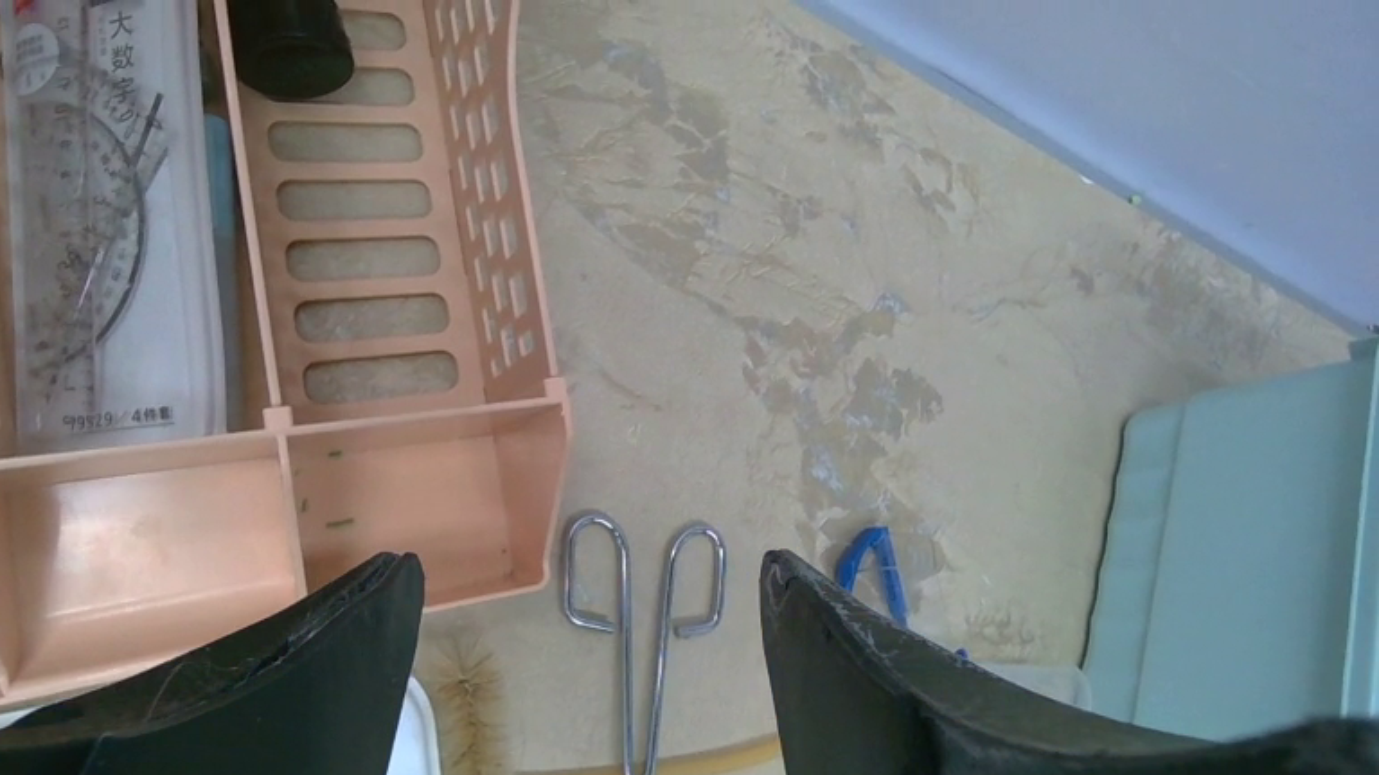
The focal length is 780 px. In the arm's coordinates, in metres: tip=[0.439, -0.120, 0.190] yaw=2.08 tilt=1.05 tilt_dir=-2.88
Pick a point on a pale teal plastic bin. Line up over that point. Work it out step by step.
Pale teal plastic bin: pixel (1234, 642)
Going straight down, the gripper lands at: (431, 567)
Offset right in the image ~ 0.361 m
Offset up in the image ~ -0.033 m
Image right, in the arm's axes = (cos(yaw), sin(yaw)) = (cos(2.08), sin(2.08)) = (-0.487, 0.873)
Image up, in the arm's axes = (-sin(yaw), cos(yaw)) = (-0.873, -0.487)
Move = offset right * image right + offset up * image up = 0.361 * (-0.487, 0.873) + (-0.033) * (-0.873, -0.487) = (-0.147, 0.331) m
New position = tip + move = (0.439, -0.120) + (-0.147, 0.331) = (0.292, 0.211) m
Distance to move = sqrt((-0.147)**2 + 0.331**2) = 0.362 m
Already lined up (within 0.02 m)? 0.362 >= 0.02, so no
